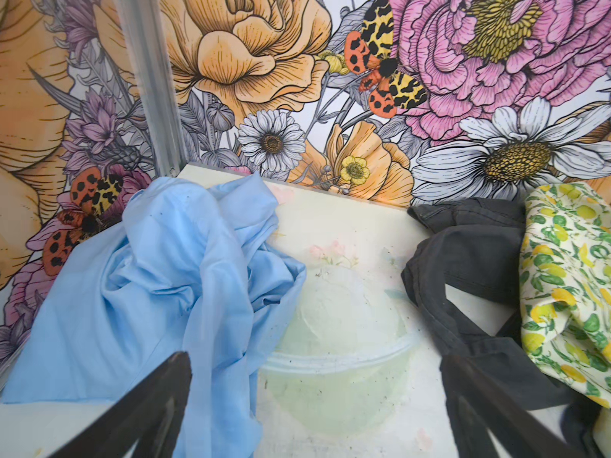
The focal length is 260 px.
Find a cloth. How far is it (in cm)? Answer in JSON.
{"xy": [179, 280], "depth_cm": 25.0}
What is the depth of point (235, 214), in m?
0.33
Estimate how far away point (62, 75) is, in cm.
28.6
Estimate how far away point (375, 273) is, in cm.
39.9
